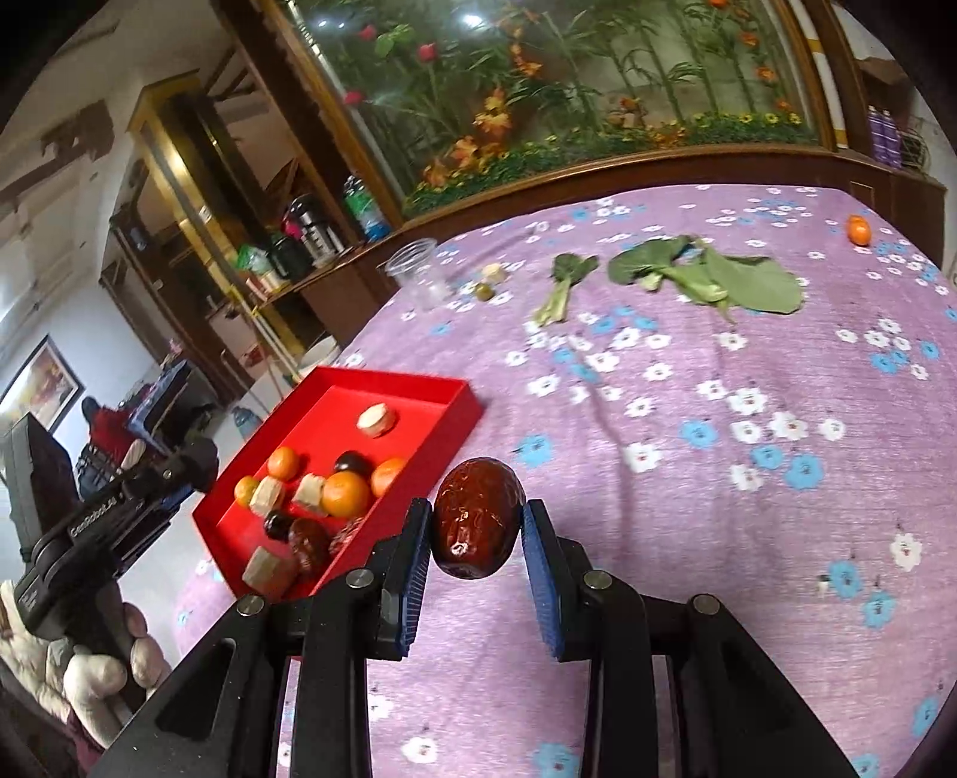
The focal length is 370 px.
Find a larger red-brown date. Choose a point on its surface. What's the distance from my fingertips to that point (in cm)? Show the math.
Where the fingertips would meet: pixel (475, 514), depth ~ 12.9 cm
Larger red-brown date: pixel (477, 517), depth ~ 10.9 cm
Forward = object depth - fingertip depth = 10.9 - 12.9 = -2.0 cm
Right of the fingertips ~ 0.0 cm
Down from the fingertips ~ -0.5 cm
Straight-line distance = sqrt(forward**2 + right**2 + down**2) = sqrt((-2.0)**2 + 0.0**2 + (-0.5)**2) = 2.1 cm
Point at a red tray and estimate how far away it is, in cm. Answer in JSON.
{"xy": [420, 412], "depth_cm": 32.0}
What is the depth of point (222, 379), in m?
3.058
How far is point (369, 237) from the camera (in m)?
1.462
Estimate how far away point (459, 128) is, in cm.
106.3
